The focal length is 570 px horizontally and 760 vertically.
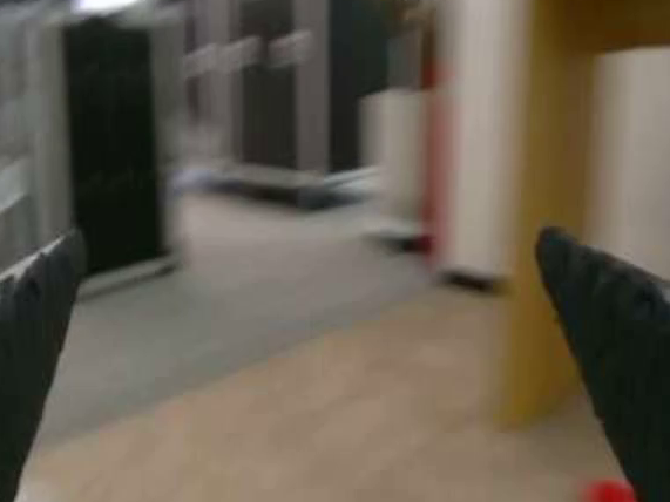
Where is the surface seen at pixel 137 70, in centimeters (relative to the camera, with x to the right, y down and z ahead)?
(-67.6, -46.2, 185.8)

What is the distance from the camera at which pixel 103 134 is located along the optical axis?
1788mm

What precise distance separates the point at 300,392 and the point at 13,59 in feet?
3.876

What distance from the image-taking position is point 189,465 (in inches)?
42.14

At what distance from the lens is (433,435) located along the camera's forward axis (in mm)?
1137

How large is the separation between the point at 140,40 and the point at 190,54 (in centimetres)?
145.0

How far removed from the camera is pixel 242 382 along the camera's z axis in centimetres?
136.5

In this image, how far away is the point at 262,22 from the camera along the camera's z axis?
277.4 cm

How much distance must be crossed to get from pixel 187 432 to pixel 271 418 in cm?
18.3

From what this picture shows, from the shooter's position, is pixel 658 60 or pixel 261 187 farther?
pixel 261 187

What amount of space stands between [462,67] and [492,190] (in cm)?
30.3

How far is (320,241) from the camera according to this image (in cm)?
248.4

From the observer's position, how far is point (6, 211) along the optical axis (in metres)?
1.758

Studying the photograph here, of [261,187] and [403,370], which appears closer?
[403,370]

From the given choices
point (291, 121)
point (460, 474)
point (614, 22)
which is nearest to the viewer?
point (460, 474)

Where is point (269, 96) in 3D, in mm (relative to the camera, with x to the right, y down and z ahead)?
(-339, -582, 2815)

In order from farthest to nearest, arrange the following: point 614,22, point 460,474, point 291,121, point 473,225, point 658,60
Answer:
1. point 291,121
2. point 473,225
3. point 658,60
4. point 614,22
5. point 460,474

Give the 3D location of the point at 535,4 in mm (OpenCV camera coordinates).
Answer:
(359, -337, 1071)

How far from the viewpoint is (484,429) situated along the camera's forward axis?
1.149 metres

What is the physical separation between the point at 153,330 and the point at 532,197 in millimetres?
1109

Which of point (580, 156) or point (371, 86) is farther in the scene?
point (371, 86)

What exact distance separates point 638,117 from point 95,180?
62.14 inches

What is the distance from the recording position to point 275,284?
1995 millimetres
